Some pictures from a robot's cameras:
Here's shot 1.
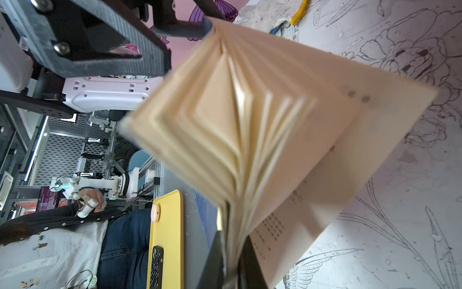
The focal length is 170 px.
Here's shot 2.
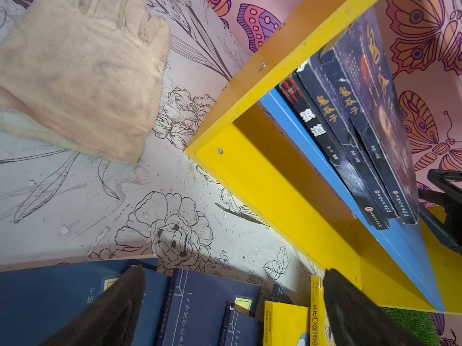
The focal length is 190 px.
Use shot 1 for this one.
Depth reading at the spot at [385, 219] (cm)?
about 18.5 cm

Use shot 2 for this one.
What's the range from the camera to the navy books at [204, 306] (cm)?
about 18.8 cm

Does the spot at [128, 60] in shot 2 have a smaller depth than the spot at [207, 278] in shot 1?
nope

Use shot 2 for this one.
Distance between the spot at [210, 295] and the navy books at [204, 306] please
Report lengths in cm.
about 1.1 cm

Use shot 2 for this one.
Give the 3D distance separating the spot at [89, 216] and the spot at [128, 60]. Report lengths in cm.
about 17.9 cm

